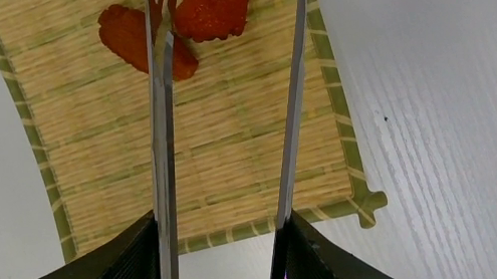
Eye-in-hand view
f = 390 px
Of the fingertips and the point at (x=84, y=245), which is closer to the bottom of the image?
The point at (x=84, y=245).
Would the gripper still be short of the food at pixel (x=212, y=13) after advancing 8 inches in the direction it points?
No.
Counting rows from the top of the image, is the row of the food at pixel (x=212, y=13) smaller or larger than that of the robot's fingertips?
Smaller.
